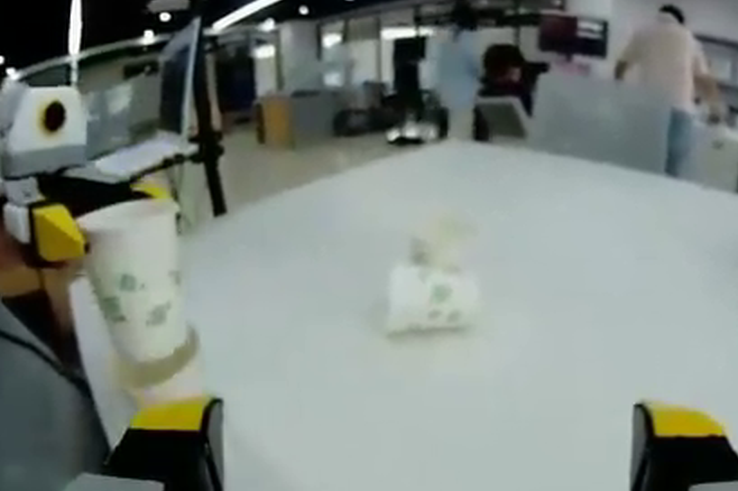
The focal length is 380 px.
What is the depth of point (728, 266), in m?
0.461
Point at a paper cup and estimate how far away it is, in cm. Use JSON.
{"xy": [430, 298], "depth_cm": 35.1}
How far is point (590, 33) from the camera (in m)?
2.583
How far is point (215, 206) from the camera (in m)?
0.815
